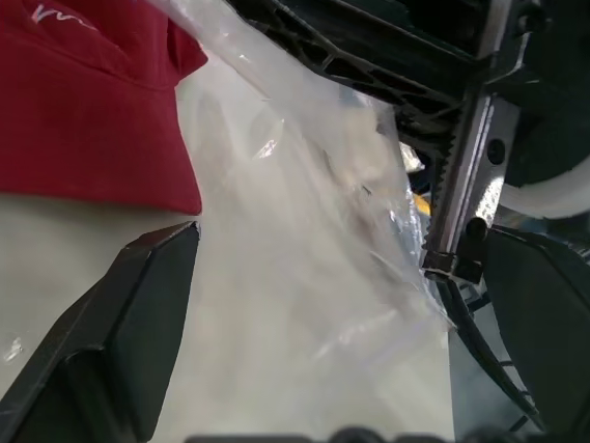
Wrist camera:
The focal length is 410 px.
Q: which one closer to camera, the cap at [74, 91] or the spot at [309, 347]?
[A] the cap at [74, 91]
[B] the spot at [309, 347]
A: A
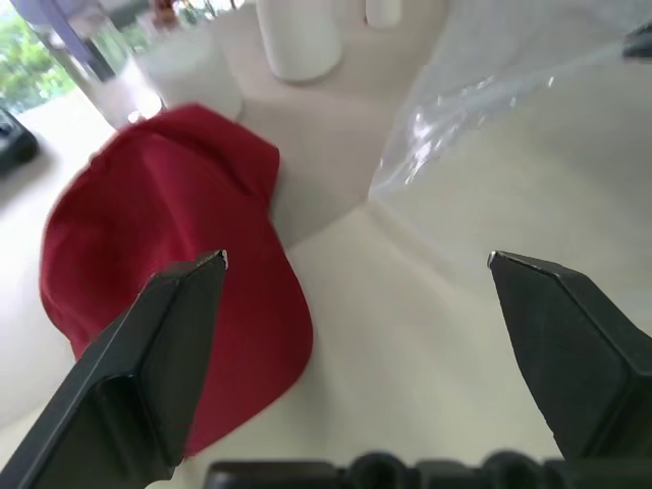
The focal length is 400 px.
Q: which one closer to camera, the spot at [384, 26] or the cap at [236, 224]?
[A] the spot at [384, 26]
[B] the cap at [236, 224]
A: B
